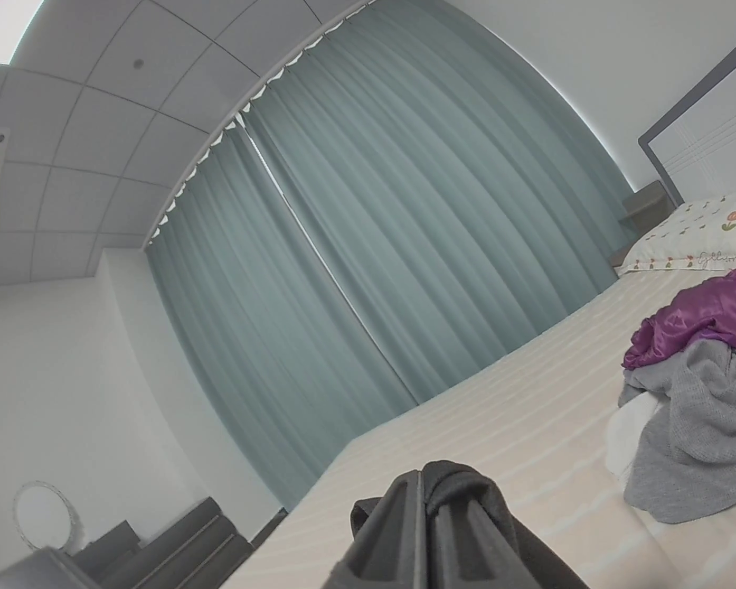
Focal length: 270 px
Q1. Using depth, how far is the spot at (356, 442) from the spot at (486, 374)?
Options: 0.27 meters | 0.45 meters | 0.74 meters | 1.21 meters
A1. 0.74 meters

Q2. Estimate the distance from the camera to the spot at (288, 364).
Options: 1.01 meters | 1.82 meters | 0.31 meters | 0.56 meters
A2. 1.82 meters

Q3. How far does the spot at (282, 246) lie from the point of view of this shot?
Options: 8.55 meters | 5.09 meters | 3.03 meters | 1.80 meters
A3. 1.80 meters

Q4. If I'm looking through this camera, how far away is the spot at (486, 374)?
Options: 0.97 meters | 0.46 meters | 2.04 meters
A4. 0.97 meters

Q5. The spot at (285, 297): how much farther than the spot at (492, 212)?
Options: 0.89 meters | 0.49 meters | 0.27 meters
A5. 0.49 meters

